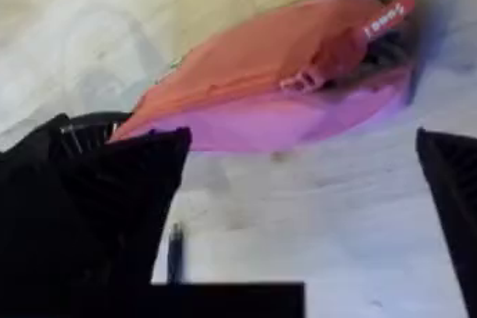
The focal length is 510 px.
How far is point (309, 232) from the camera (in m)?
0.394
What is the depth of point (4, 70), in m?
0.596
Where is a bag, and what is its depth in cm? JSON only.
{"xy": [300, 74], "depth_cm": 24.5}
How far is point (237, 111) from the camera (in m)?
0.281
